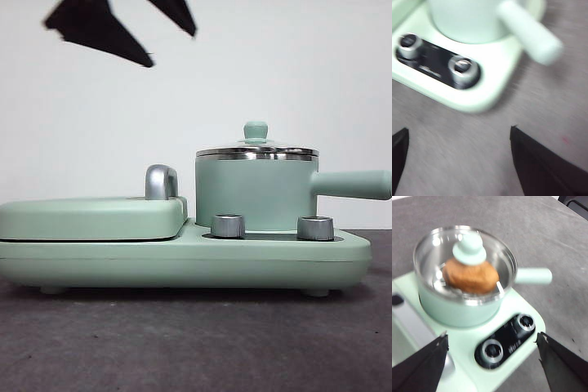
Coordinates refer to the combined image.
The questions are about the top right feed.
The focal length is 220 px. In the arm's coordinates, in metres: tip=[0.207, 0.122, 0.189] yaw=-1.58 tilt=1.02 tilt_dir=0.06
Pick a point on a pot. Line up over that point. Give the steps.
Pot: pixel (466, 14)
Where the gripper would land: (472, 193)
Gap right in the picture ≈ 0.004 m
Gap up in the picture ≈ 0.181 m
Picture right, in the arm's axes = (cos(yaw), sin(yaw)) = (cos(-1.58), sin(-1.58)) = (-0.009, -1.000)
Picture up, in the arm's axes = (-sin(yaw), cos(yaw)) = (1.000, -0.009)
Move = gap right * picture right + gap up * picture up = 0.004 * (-0.009, -1.000) + 0.181 * (1.000, -0.009) = (0.181, -0.006) m
Goal = tip + move = (0.207, 0.122) + (0.181, -0.006) = (0.388, 0.116) m
Length of the move = sqrt(0.181^2 + (-0.006)^2) = 0.181 m
Already lined up (within 0.02 m)? 0.181 >= 0.02, so no
